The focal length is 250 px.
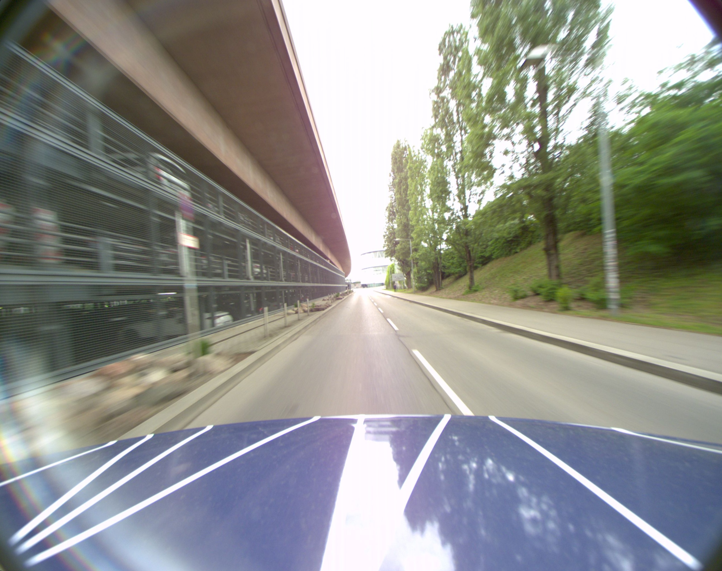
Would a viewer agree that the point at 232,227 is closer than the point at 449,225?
Yes

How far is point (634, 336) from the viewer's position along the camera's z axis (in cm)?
602

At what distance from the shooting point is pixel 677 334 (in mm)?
5995

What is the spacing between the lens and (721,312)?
6995 millimetres

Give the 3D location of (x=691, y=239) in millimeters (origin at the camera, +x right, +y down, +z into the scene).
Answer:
(11619, -1737, 8956)

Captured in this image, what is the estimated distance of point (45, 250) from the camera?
4884 millimetres

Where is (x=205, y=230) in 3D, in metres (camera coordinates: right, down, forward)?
(-5.76, -2.10, 9.30)

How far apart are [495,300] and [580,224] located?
31.6 ft

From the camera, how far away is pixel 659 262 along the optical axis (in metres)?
10.7

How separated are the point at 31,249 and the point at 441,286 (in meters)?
32.3

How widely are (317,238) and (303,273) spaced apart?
14608mm

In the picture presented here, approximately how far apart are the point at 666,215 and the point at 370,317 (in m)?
14.3

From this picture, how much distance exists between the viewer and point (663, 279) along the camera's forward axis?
31.5ft

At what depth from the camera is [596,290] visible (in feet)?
33.0

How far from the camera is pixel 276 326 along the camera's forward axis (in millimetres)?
11251

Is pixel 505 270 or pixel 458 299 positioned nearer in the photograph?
pixel 458 299

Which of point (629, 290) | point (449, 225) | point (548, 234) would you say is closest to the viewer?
point (629, 290)

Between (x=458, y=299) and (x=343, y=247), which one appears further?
(x=343, y=247)

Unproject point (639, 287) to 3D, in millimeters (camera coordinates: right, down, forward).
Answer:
(10920, -39, 10010)

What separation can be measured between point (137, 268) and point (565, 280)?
19091 mm

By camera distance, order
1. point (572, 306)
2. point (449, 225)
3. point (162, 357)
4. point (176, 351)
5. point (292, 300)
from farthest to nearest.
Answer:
1. point (449, 225)
2. point (292, 300)
3. point (572, 306)
4. point (176, 351)
5. point (162, 357)

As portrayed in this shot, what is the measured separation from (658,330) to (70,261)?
46.1 ft

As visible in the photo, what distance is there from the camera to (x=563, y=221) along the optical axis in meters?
12.0
